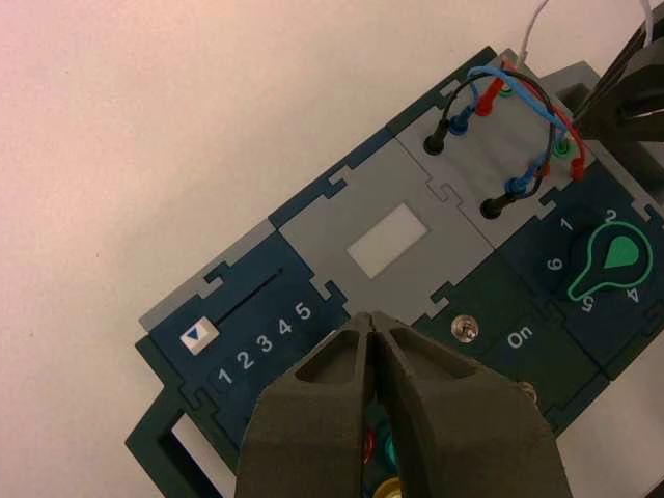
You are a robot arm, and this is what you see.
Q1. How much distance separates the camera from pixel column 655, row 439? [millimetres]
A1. 350 mm

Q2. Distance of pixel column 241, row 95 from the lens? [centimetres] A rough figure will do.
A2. 39 cm

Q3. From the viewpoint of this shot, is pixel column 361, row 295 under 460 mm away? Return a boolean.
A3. true

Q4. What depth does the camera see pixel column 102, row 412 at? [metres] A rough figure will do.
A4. 0.34 m

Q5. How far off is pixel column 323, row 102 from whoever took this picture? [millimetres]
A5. 390 mm

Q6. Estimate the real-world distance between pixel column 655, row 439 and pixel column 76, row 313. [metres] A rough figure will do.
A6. 0.47 m

